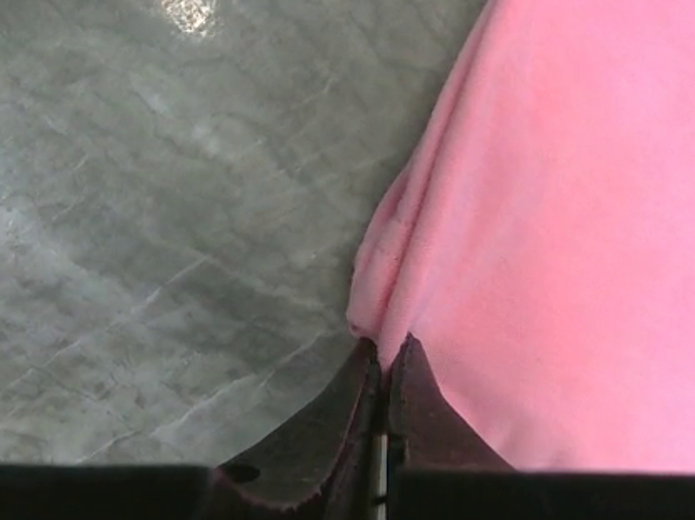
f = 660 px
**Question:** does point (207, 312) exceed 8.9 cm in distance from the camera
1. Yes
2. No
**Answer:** 1.

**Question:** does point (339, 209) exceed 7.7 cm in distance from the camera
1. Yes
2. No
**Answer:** 1.

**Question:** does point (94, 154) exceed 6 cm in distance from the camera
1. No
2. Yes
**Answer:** 2.

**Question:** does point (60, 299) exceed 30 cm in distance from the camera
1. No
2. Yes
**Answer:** 1.

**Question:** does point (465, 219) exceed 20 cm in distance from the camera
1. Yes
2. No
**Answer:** 2.

